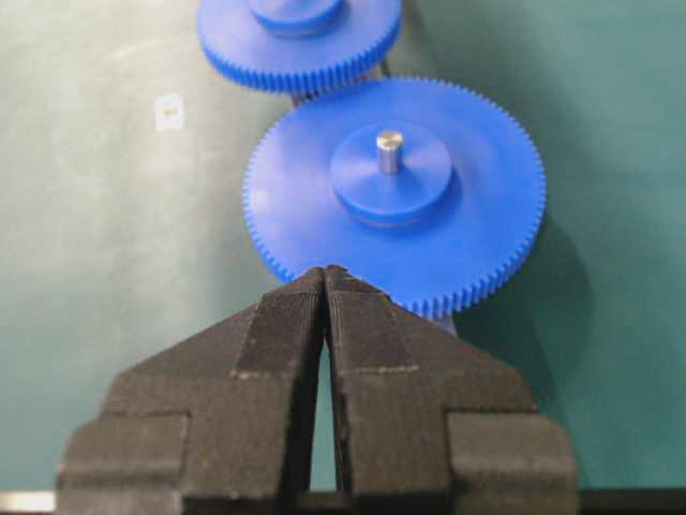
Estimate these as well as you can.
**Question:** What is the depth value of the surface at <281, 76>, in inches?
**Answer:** Approximately 14.8 in.

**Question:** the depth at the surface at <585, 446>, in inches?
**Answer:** Approximately 12.7 in.

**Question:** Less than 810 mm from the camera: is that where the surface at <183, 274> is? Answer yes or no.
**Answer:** Yes.

